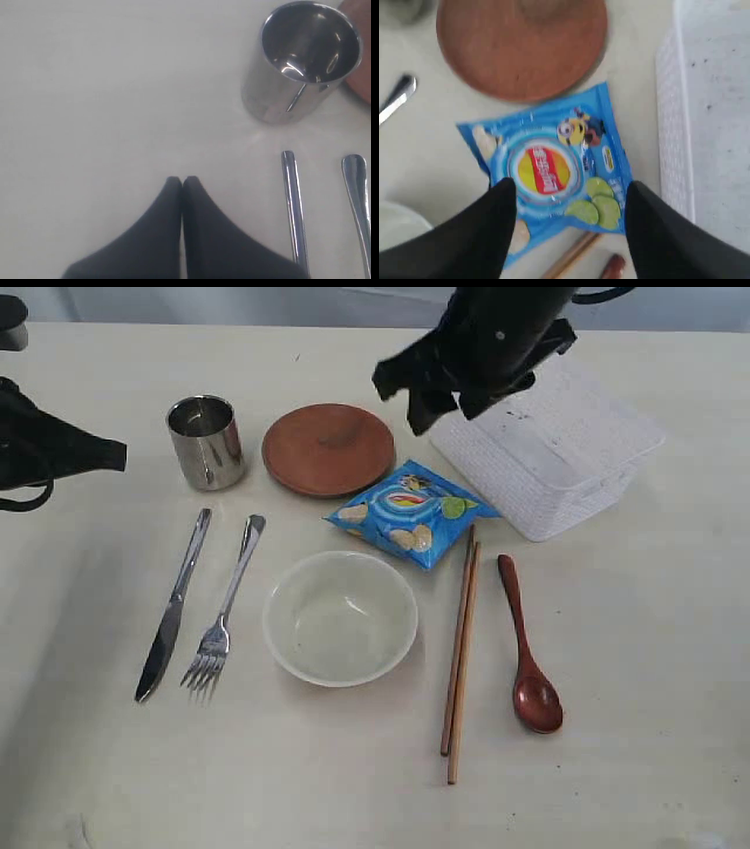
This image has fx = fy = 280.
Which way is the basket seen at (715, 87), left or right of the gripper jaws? Right
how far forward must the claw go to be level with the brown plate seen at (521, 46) 18 cm
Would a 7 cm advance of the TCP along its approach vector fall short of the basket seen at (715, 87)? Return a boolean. True
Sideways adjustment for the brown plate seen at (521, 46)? 4 cm left
